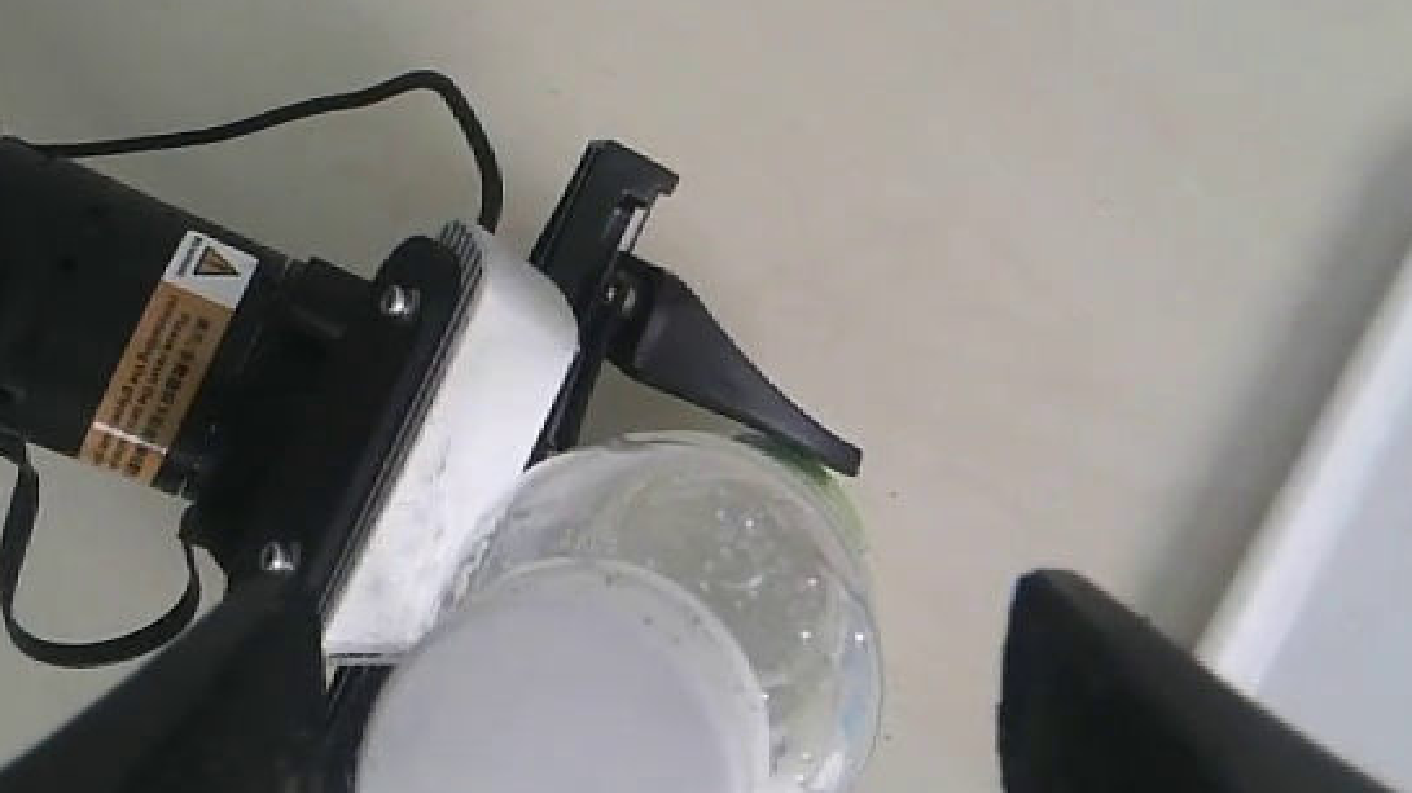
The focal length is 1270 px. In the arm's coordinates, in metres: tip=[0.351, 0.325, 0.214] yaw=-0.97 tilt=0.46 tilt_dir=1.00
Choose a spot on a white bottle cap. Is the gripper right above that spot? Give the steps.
White bottle cap: pixel (563, 763)
Where the gripper would land: (678, 660)
Offset right in the image ≈ -0.012 m
Offset up in the image ≈ -0.010 m
Image right, in the arm's axes = (cos(yaw), sin(yaw)) = (cos(-0.97), sin(-0.97)) = (0.565, -0.825)
Image up, in the arm's axes = (-sin(yaw), cos(yaw)) = (0.825, 0.565)
Move = offset right * image right + offset up * image up = -0.012 * (0.565, -0.825) + (-0.010) * (0.825, 0.565) = (-0.015, 0.004) m
New position = tip + move = (0.351, 0.325) + (-0.015, 0.004) = (0.336, 0.329) m
Length of the move = sqrt((-0.015)^2 + 0.004^2) = 0.016 m
Lined up (within 0.02 m)? 0.016 < 0.02, so yes
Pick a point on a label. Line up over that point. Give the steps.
Label: pixel (167, 361)
Where the gripper would land: (678, 660)
Offset right in the image ≈ -0.122 m
Offset up in the image ≈ 0.031 m
Image right, in the arm's axes = (cos(yaw), sin(yaw)) = (cos(-0.97), sin(-0.97)) = (0.565, -0.825)
Image up, in the arm's axes = (-sin(yaw), cos(yaw)) = (0.825, 0.565)
Move = offset right * image right + offset up * image up = -0.122 * (0.565, -0.825) + 0.031 * (0.825, 0.565) = (-0.043, 0.118) m
New position = tip + move = (0.351, 0.325) + (-0.043, 0.118) = (0.308, 0.443) m
Length of the move = sqrt((-0.043)^2 + 0.118^2) = 0.126 m
Lined up before the move (within 0.02 m)? 0.126 >= 0.02, so no
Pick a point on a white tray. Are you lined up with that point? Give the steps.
White tray: pixel (1351, 620)
Where the gripper would land: (678, 660)
Offset right in the image ≈ 0.138 m
Offset up in the image ≈ -0.027 m (measured in the arm's xy plane; from this camera angle, the point appears above the landing spot)
Image right, in the arm's axes = (cos(yaw), sin(yaw)) = (cos(-0.97), sin(-0.97)) = (0.565, -0.825)
Image up, in the arm's axes = (-sin(yaw), cos(yaw)) = (0.825, 0.565)
Move = offset right * image right + offset up * image up = 0.138 * (0.565, -0.825) + (-0.027) * (0.825, 0.565) = (0.056, -0.129) m
New position = tip + move = (0.351, 0.325) + (0.056, -0.129) = (0.407, 0.196) m
Length of the move = sqrt(0.056^2 + (-0.129)^2) = 0.141 m
Lined up (within 0.02 m)? 0.141 >= 0.02, so no
